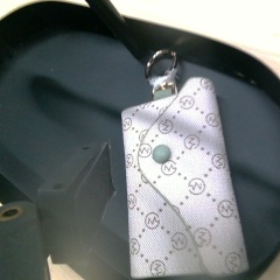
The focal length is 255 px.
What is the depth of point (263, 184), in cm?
14.4
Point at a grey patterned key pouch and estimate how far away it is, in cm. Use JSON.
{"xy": [180, 175], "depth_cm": 13.6}
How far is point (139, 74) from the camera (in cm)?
19.5
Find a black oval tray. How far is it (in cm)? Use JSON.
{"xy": [5, 117], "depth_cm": 23.1}
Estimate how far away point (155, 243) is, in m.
0.129
